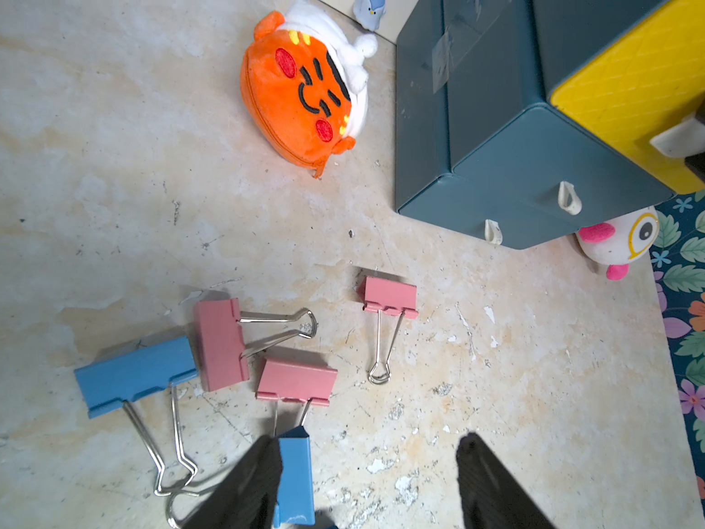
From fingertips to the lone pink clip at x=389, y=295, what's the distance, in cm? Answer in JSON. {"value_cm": 16.2}
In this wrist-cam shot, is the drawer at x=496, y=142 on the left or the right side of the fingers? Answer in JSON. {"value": "right"}
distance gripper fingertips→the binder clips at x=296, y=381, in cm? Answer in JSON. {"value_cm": 12.5}
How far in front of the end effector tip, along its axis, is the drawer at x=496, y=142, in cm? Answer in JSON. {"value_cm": 15.4}
